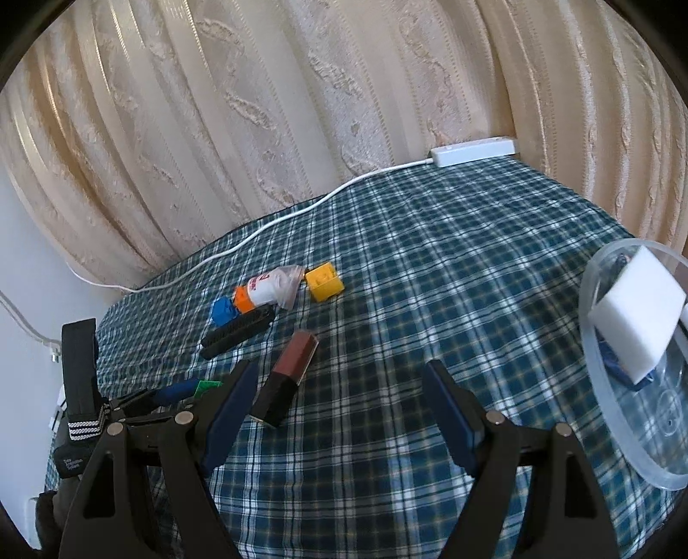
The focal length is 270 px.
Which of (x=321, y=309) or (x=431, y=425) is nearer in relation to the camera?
(x=431, y=425)

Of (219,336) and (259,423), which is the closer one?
(259,423)

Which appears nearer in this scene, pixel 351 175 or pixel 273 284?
pixel 273 284

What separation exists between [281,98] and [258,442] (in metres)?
0.48

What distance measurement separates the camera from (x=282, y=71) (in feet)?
1.02

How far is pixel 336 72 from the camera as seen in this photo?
318mm

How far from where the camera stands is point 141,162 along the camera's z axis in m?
0.38

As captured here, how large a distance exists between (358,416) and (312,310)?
0.421 feet

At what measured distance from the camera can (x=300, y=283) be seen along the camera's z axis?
315 millimetres

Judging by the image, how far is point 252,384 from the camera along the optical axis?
0.10m

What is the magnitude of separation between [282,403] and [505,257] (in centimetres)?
24.2

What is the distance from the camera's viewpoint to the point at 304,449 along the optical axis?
168 mm

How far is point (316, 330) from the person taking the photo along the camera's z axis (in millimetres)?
250

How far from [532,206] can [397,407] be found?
0.29m

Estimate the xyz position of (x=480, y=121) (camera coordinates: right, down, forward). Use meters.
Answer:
(0.278, -0.336, 0.382)

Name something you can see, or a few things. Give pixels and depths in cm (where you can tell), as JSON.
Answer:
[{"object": "white sponge", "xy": [637, 314]}, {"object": "lip-gloss tube", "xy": [288, 381], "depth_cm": 20.2}, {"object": "clear plastic bowl", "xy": [602, 374]}]

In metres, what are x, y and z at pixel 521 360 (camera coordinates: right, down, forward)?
(0.131, 0.048, 0.151)

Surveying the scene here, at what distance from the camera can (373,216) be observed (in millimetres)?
369
